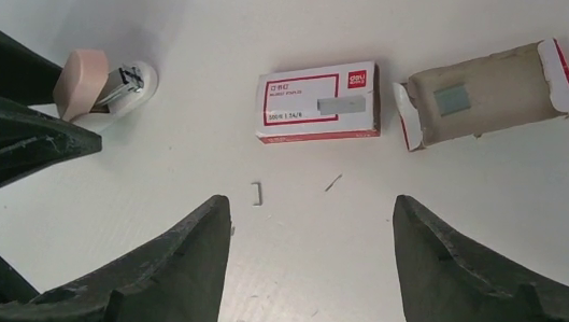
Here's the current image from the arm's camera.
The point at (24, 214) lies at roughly 13.7 in from the camera.
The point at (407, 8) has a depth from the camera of 9.7 in.
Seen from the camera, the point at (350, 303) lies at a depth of 9.5 in.
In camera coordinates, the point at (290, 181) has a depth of 10.3 in.
